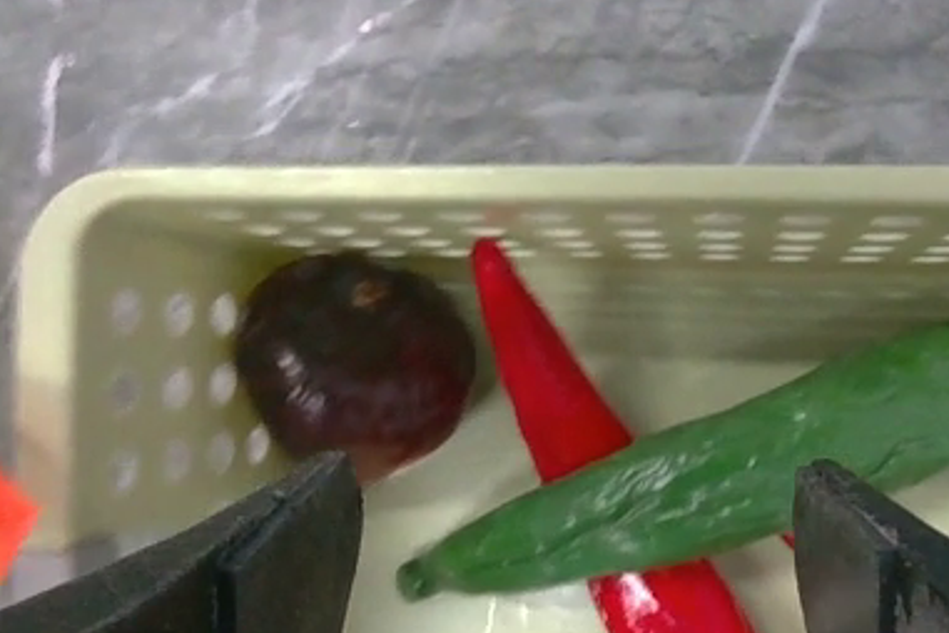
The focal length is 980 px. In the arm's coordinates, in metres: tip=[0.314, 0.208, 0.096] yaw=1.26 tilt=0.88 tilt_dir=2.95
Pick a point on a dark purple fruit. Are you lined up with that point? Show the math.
Dark purple fruit: pixel (354, 347)
Where the gripper would land if lowered straight down: (633, 438)
Offset right in the picture ~ -0.055 m
Offset up in the picture ~ 0.018 m
Picture right, in the arm's axes = (cos(yaw), sin(yaw)) = (cos(1.26), sin(1.26)) = (0.306, 0.952)
Picture up, in the arm's axes = (-sin(yaw), cos(yaw)) = (-0.952, 0.306)
Move = offset right * picture right + offset up * picture up = -0.055 * (0.306, 0.952) + 0.018 * (-0.952, 0.306) = (-0.034, -0.047) m
New position = tip + move = (0.314, 0.208) + (-0.034, -0.047) = (0.280, 0.161) m
Distance to move = sqrt((-0.034)**2 + (-0.047)**2) = 0.058 m
Lined up (within 0.02 m)? 0.058 >= 0.02, so no
